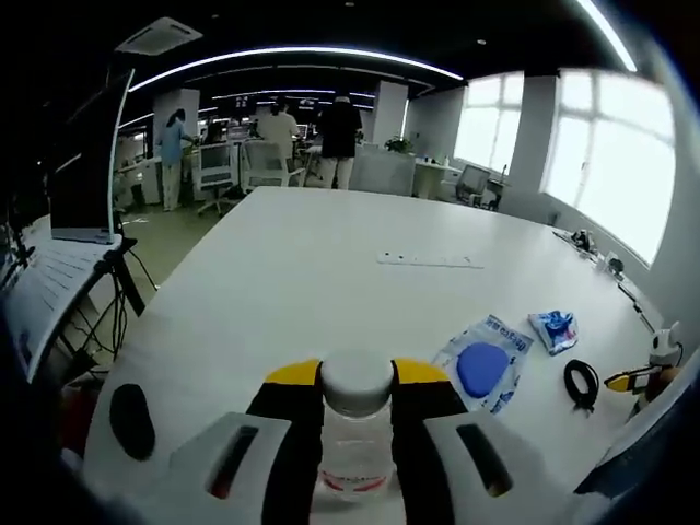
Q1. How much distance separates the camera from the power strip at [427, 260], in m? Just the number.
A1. 0.543

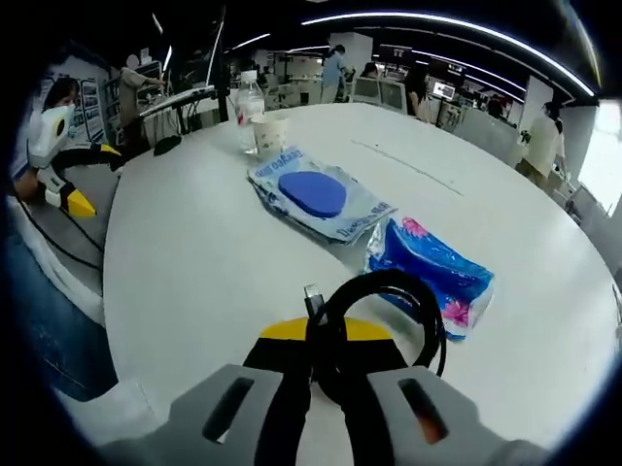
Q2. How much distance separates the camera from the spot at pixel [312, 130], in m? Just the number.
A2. 0.522

